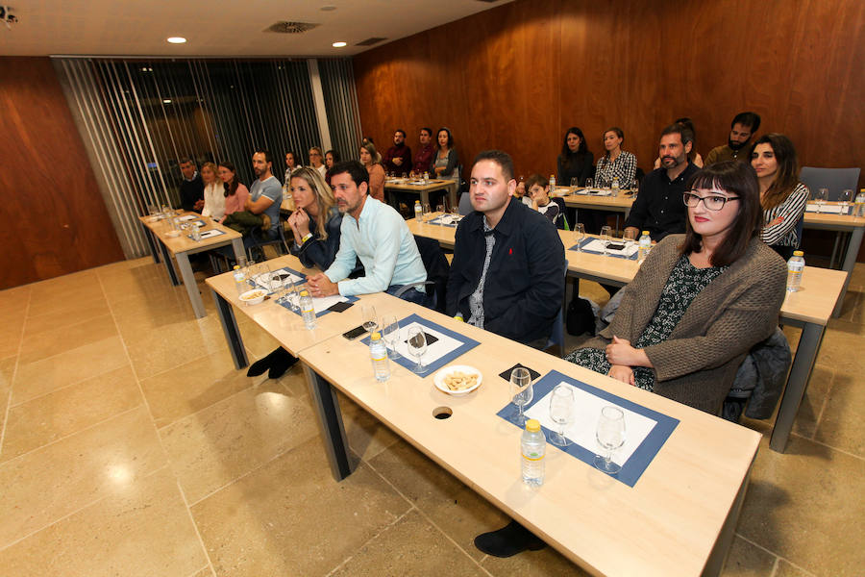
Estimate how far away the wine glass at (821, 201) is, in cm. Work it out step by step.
Endpoints: (823, 187), (818, 212)
Actual size ≈ 21.3 cm
Size in the image = √((823 − 818)² + (212 − 187)²) = 25 px
Focal length ≈ 430 px
Distance = focal length × actual size ÷ size in the image = 430 × 21.3 ÷ 25 = 366.4 cm
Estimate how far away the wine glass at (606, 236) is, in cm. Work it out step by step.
Endpoints: (606, 225), (606, 250)
Actual size ≈ 18.3 cm
Size in the image = 250 − 225 = 25 px
Distance = focal length × actual size ÷ size in the image = 430 × 18.3 ÷ 25 = 314.8 cm
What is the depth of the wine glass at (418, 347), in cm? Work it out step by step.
Endpoints: (414, 326), (420, 368)
Actual size ≈ 16.5 cm
Size in the image = √((420 − 414)² + (368 − 326)²) = 42 px
Distance = focal length × actual size ÷ size in the image = 430 × 16.5 ÷ 42 = 168.9 cm
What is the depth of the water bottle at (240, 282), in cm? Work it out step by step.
Endpoints: (237, 265), (243, 293)
Actual size ≈ 18.6 cm
Size in the image = √((243 − 237)² + (293 − 265)²) = 29 px
Distance = focal length × actual size ÷ size in the image = 430 × 18.6 ÷ 29 = 275.8 cm
